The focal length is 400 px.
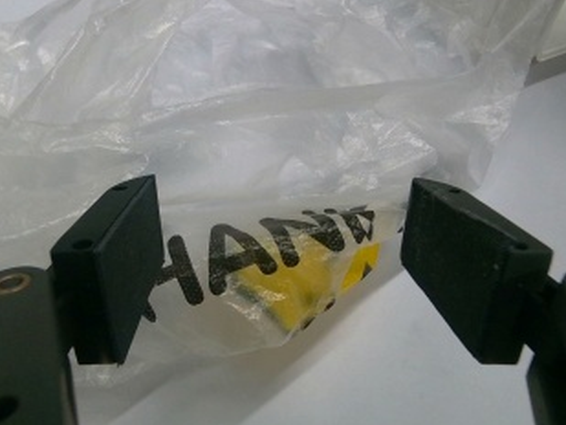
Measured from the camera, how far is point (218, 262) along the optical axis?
0.122m

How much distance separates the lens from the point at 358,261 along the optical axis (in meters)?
0.165

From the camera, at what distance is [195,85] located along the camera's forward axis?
9.93 inches

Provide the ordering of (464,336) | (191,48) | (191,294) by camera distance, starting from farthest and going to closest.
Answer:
1. (191,48)
2. (191,294)
3. (464,336)

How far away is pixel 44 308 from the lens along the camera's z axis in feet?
0.201

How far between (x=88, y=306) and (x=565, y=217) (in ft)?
0.967

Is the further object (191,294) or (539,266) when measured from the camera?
(191,294)

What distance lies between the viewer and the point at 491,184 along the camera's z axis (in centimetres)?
27.2

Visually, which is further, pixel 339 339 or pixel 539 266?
pixel 339 339

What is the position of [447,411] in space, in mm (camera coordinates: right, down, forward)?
(73, 89, 181)

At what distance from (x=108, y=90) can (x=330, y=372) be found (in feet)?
0.650

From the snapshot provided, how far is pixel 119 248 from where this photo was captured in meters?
0.078

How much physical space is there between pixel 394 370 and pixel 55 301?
16.0 centimetres

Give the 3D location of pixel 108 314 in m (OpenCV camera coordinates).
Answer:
(-0.033, 0.019, 0.072)

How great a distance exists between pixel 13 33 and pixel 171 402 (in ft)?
0.829

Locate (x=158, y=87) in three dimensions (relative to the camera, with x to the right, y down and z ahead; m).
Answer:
(-0.078, -0.078, 0.242)

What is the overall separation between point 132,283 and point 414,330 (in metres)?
0.156

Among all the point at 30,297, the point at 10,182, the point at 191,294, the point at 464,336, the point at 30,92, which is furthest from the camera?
the point at 30,92

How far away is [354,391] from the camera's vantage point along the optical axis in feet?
0.578

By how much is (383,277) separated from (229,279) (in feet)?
0.365

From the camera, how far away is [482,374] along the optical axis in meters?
0.195

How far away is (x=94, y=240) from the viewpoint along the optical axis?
0.236 ft
